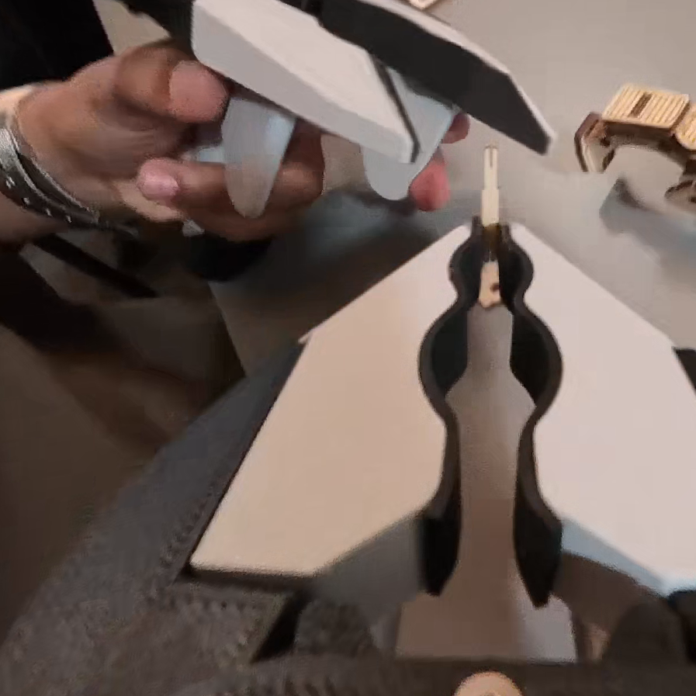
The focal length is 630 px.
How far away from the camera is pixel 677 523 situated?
0.065 m

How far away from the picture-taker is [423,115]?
0.189 meters

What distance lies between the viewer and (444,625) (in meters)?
0.178

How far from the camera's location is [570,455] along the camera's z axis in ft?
0.244

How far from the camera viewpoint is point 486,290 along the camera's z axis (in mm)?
209

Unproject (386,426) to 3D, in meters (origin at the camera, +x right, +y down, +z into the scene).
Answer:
(0.006, 0.010, 0.083)

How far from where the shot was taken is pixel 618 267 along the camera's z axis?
191mm

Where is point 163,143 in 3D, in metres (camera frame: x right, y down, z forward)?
(-0.062, -0.073, 0.233)

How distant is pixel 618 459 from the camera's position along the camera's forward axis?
0.073 meters

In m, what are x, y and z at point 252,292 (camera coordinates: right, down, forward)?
(-0.037, -0.026, 0.283)

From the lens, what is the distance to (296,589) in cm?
6.9

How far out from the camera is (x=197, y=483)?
0.267 feet
